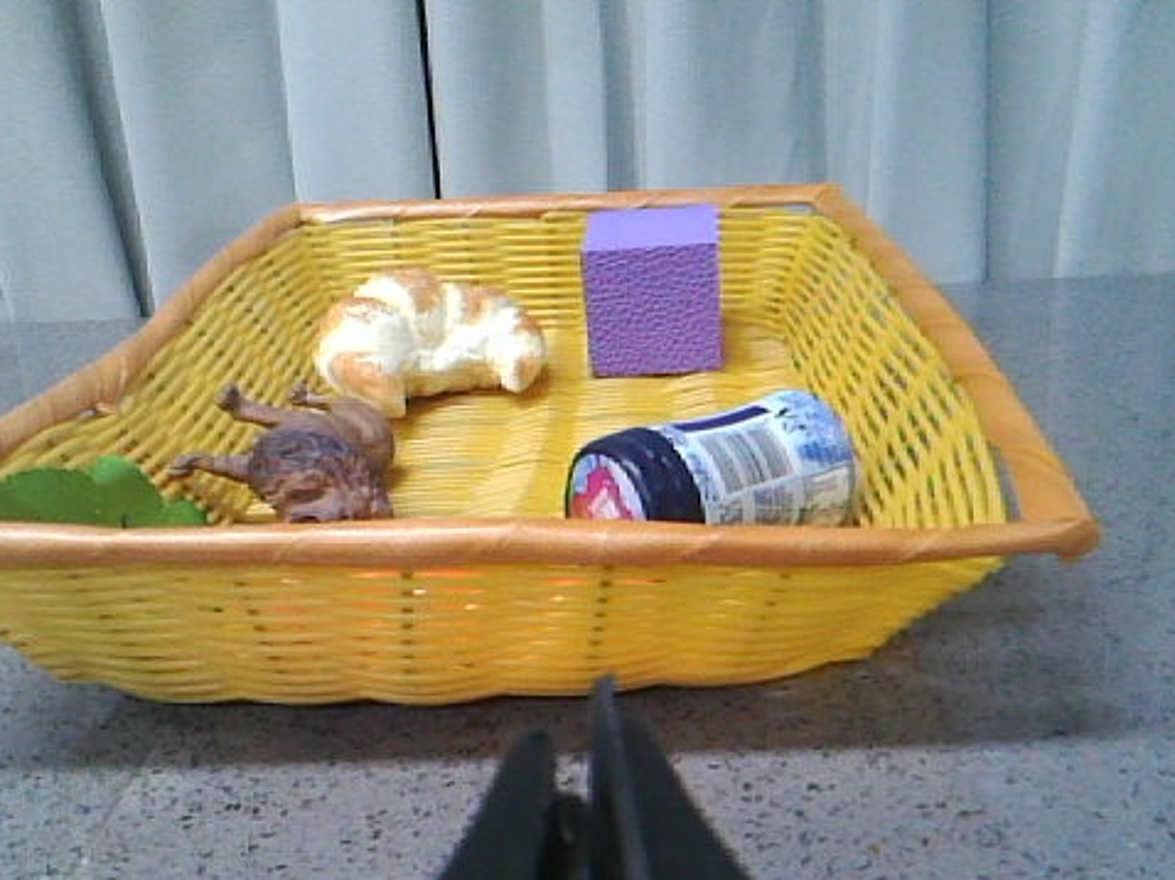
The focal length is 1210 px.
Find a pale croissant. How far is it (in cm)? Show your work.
Position in the image: (424, 335)
Edge pixels: (313, 360), (527, 317)
Size in the image = √((527 - 313)² + (360 - 317)²) = 218 px
Actual size ≈ 9.5 cm
Distance from the camera = focal length × actual size / size in the image = 1210 × 9.5 / 218 = 52.7 cm
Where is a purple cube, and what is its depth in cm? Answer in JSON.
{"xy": [655, 291], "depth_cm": 52.6}
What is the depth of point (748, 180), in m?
0.74
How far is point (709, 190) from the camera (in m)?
0.61
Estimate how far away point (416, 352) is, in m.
0.52
